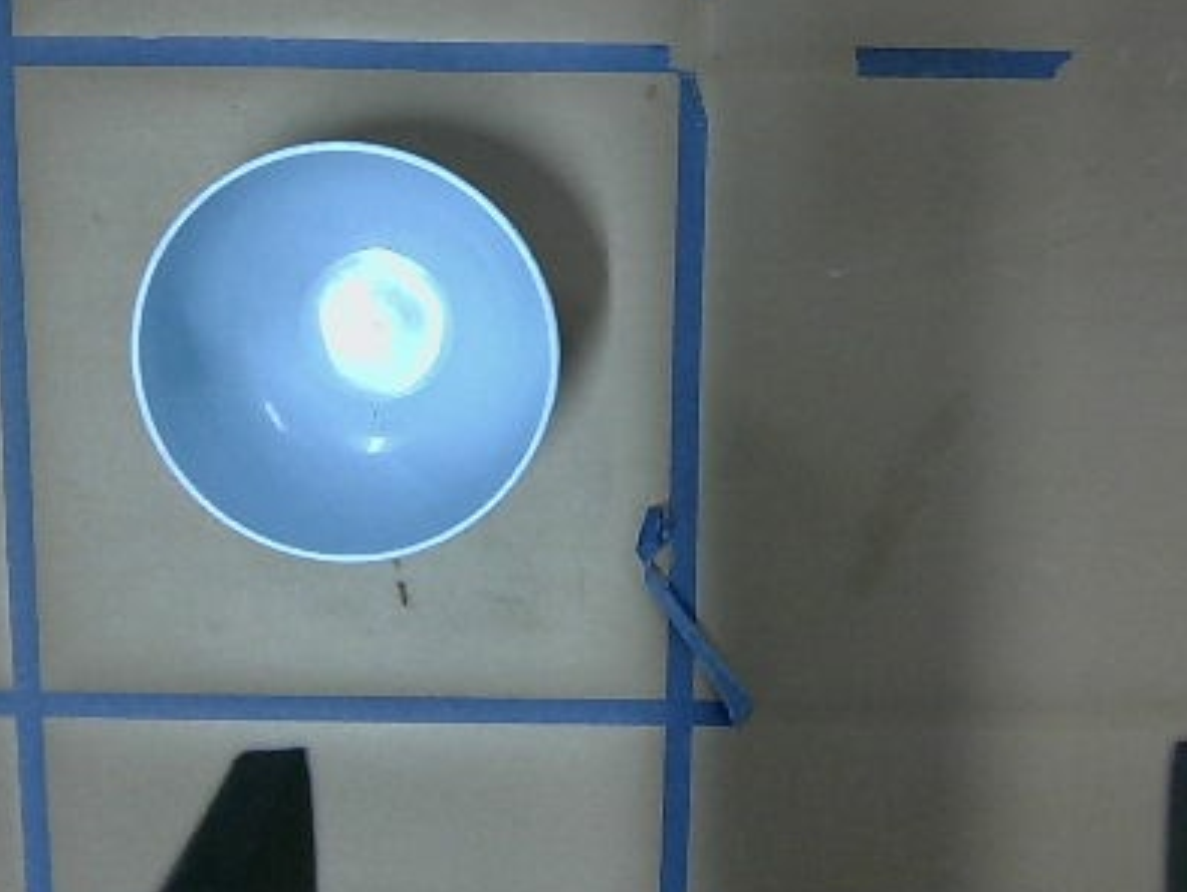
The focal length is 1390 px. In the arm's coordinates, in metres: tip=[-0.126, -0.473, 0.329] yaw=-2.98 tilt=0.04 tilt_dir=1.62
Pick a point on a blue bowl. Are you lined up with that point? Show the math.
Blue bowl: pixel (341, 329)
Where the gripper would land: (680, 284)
Offset right in the image ≈ -0.120 m
Offset up in the image ≈ -0.015 m
Image right, in the arm's axes = (cos(yaw), sin(yaw)) = (cos(-2.98), sin(-2.98)) = (-0.987, -0.161)
Image up, in the arm's axes = (-sin(yaw), cos(yaw)) = (0.161, -0.987)
Move = offset right × image right + offset up × image up = -0.120 × (-0.987, -0.161) + (-0.015) × (0.161, -0.987) = (0.116, 0.034) m
Target = tip + move = (-0.126, -0.473) + (0.116, 0.034) = (-0.010, -0.439) m
Length of the move = √(0.116² + 0.034²) = 0.121 m
Lined up (within 0.02 m)? 0.121 ≥ 0.02, so no
